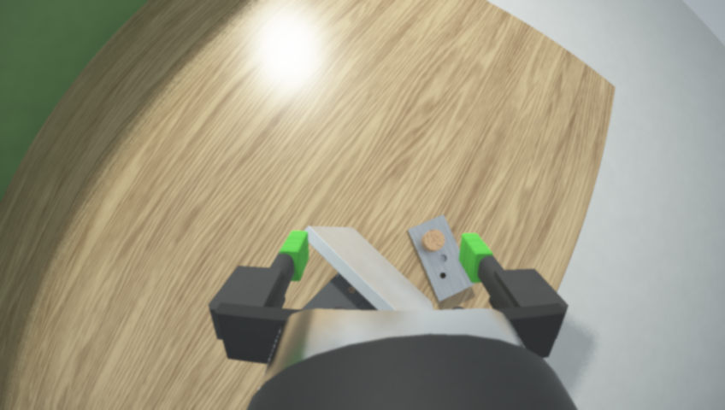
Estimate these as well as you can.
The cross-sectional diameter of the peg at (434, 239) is 2.6 centimeters.
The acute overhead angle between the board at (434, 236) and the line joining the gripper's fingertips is 66°.
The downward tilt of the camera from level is 75°.
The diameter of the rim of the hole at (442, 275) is 0.8 centimeters.
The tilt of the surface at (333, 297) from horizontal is 0°.
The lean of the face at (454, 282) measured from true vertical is 90°.
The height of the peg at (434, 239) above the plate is 1.7 centimeters.
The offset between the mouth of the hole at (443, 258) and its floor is 0.6 centimeters.
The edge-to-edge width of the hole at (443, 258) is 0.9 centimeters.
